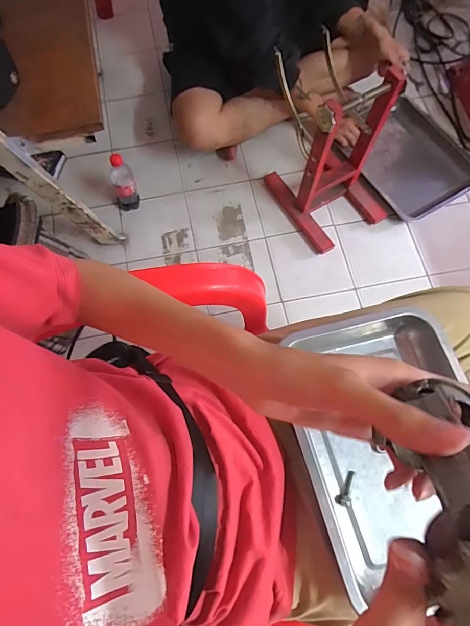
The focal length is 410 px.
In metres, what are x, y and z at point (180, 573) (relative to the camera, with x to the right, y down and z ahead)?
(-0.050, 0.232, 0.354)

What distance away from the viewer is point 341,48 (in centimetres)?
129.8

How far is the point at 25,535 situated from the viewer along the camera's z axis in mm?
258

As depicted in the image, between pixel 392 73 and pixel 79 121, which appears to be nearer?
pixel 79 121

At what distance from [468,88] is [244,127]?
85.9 cm

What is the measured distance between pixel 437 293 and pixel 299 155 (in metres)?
0.838

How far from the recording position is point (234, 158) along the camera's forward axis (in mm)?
1337

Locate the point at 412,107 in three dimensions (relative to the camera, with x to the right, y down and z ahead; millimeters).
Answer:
(621, -727, 1507)

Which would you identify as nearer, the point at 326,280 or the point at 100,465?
the point at 100,465

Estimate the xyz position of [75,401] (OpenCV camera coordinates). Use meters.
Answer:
(-0.147, 0.081, 0.361)

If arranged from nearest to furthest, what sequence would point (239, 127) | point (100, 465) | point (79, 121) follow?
point (100, 465) < point (79, 121) < point (239, 127)

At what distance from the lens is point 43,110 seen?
2.760 feet

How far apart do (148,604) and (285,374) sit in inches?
10.10

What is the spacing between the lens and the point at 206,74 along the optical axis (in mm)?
1205

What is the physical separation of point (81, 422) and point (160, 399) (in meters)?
0.095

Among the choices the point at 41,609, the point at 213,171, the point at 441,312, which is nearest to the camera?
the point at 41,609

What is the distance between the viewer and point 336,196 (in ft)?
4.245

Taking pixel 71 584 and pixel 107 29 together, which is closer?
pixel 71 584

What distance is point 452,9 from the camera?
73.91 inches

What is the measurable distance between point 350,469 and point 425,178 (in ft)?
4.609

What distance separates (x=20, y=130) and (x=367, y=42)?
1.017 m

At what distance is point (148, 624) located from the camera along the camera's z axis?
1.090 ft

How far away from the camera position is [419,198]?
159.9cm
